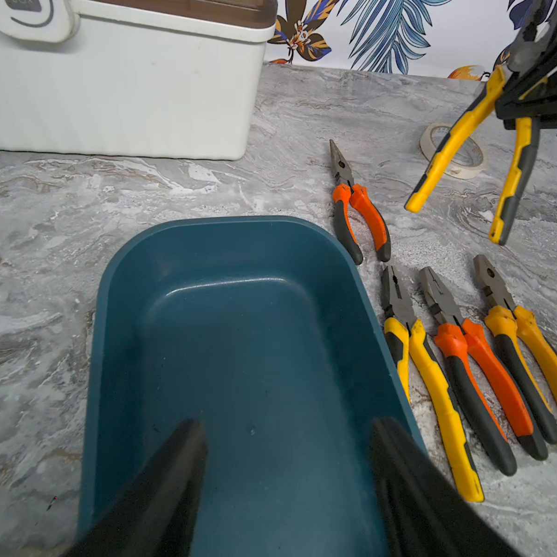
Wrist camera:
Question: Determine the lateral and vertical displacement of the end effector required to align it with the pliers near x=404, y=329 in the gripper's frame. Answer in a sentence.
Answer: To center the pliers near x=404, y=329 on the tool axis, the gripper moves 9.7 centimeters to the right and 7.7 centimeters down.

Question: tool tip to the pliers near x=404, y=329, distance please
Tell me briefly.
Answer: Around 19.2 centimeters, I'd say.

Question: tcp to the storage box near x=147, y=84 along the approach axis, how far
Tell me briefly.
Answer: 22.1 centimeters in the pointing direction.

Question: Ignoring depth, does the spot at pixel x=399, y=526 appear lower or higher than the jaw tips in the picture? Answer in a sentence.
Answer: In the picture, the spot at pixel x=399, y=526 appears lower than the jaw tips.

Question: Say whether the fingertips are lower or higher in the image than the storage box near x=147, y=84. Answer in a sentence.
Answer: In the image, the fingertips appear lower than the storage box near x=147, y=84.

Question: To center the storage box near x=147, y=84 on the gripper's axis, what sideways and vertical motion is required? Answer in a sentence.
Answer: That's 11.3 centimeters to the left and 9.4 centimeters up.

